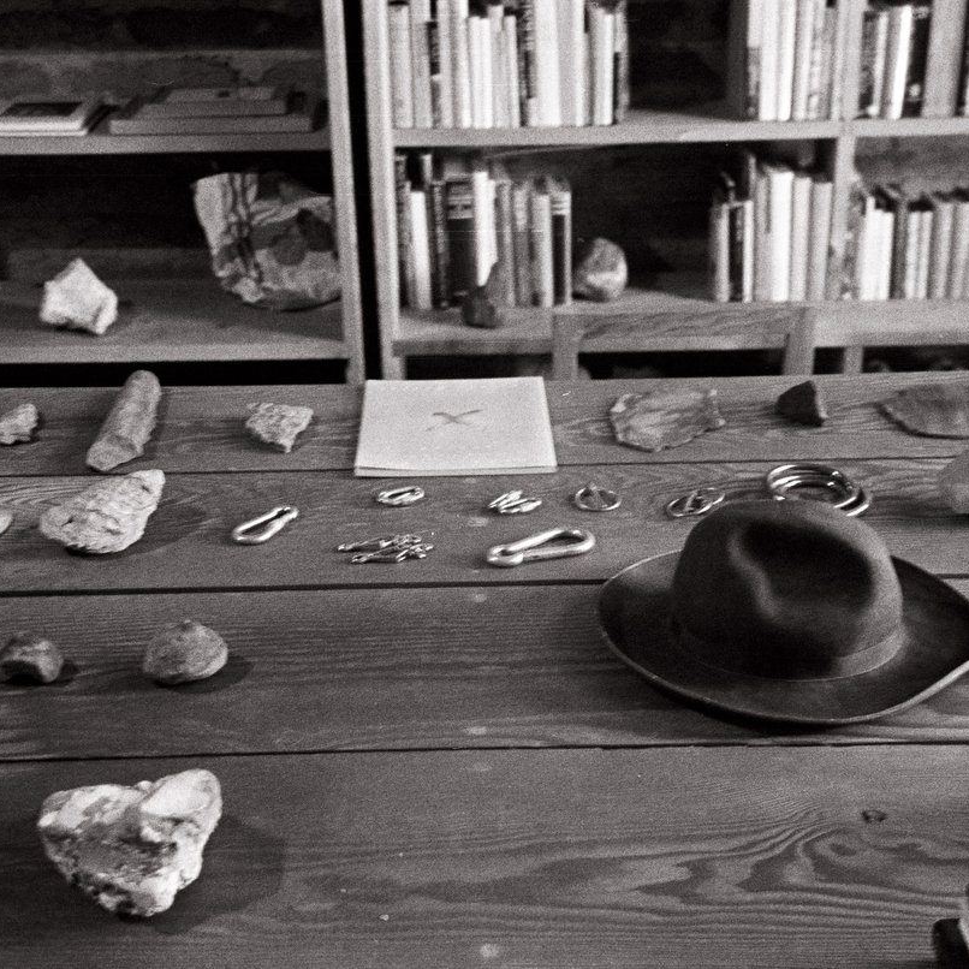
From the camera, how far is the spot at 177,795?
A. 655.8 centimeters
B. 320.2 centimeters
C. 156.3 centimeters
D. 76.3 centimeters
C. 156.3 centimeters
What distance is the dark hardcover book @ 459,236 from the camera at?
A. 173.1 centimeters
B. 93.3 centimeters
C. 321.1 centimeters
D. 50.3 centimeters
C. 321.1 centimeters
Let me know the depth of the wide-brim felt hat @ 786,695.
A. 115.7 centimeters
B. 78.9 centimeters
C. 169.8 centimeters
C. 169.8 centimeters
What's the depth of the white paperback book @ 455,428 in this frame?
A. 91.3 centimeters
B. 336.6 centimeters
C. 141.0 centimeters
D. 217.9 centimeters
D. 217.9 centimeters
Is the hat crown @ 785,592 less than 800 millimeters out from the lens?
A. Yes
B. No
B. No
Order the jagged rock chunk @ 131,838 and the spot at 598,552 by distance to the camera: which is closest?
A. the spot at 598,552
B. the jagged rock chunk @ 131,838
B. the jagged rock chunk @ 131,838
